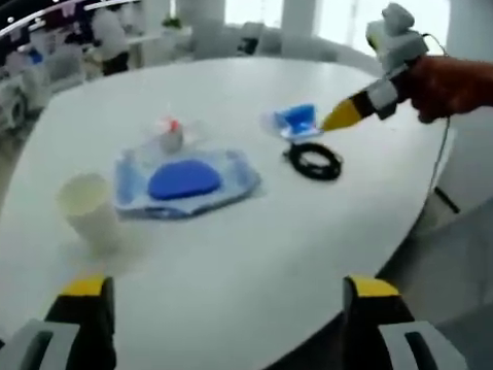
Input: To reach the blue disc at <185, 179>, which vertical direction in the picture must the blue packet at <293, 120> travel?
Output: down
Input: When the blue disc at <185, 179> is moved to the blue packet at <293, 120>, does it go right or left in the photo?
Output: right
Input: in the frame, does the blue packet at <293, 120> sit left or right of the pale cup at <89, 211>?
Output: right
Input: To get the pale cup at <89, 211> to the blue packet at <293, 120>, which way does it have to go in the frame: down or up?
Output: up
